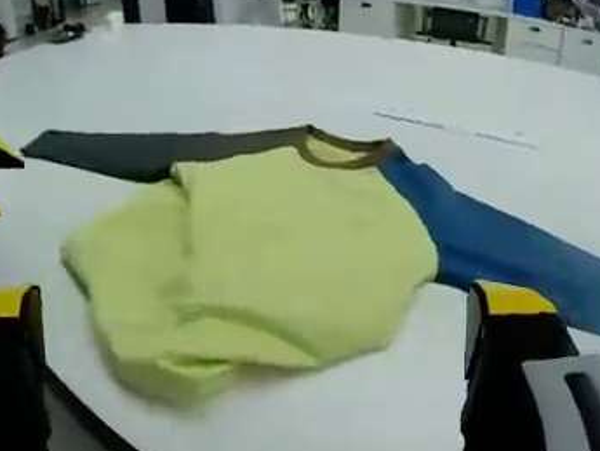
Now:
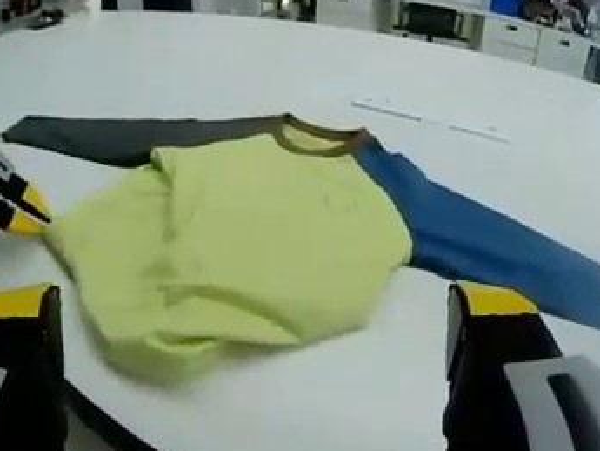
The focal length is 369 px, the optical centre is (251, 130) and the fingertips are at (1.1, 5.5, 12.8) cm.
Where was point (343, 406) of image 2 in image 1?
[361, 429]
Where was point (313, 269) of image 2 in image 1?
[335, 287]
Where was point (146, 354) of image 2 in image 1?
[158, 375]
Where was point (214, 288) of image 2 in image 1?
[229, 307]
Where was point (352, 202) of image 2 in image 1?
[375, 215]
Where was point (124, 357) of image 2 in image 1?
[135, 377]
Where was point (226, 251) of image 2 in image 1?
[245, 269]
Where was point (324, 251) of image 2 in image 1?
[346, 268]
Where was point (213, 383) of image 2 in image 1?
[227, 406]
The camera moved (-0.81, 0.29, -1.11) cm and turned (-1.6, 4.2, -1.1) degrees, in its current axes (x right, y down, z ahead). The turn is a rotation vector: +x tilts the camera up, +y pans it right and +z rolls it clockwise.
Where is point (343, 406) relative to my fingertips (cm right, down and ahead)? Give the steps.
In image 1: (361, 429)
Lens distortion: too large to triangulate
Estimated depth: about 19.3 cm
Right of the camera: about 6.2 cm
Down from the camera: about 18.8 cm
From the fingertips = (right, down, depth) - fingertips = (6.2, 18.8, 19.3) - (1.1, 5.5, 12.8) = (5.1, 13.3, 6.5) cm
Between the fingers? no
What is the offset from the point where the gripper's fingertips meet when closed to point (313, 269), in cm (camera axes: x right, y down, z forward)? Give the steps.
In image 1: (335, 287)
Lens distortion: too large to triangulate
Estimated depth: about 28.6 cm
Right of the camera: about 5.1 cm
Down from the camera: about 11.5 cm
From the fingertips = (right, down, depth) - fingertips = (5.1, 11.5, 28.6) - (1.1, 5.5, 12.8) = (4.0, 6.0, 15.8) cm
Between the fingers? no
